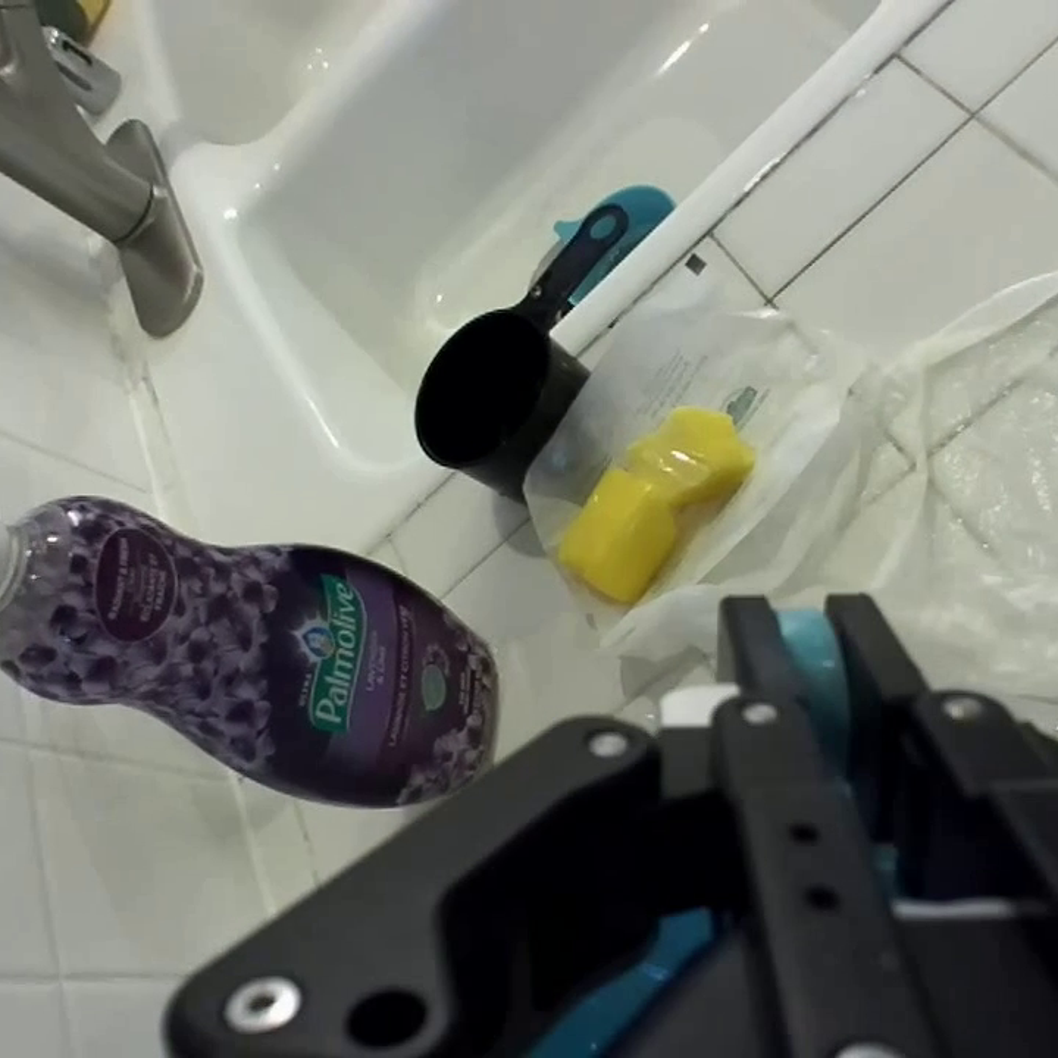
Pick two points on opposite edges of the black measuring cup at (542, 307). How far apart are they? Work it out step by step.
Physical size ≈ 13.2 cm
Edge pixels: (454, 469), (596, 209)
Apparent size = sqrt((596 - 454)^2 + (469 - 209)^2) = 296 px
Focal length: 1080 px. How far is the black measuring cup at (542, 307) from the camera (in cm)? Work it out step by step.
Distance from the camera = focal length * physical size / apparent size = 1080 * 13.2 / 296 = 48.2 cm
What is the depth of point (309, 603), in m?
0.408
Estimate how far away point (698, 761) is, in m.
0.127
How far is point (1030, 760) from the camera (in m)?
0.117
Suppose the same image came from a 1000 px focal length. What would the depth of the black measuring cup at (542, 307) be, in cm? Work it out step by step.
Distance from the camera = focal length * physical size / apparent size = 1000 * 13.2 / 296 = 44.6 cm
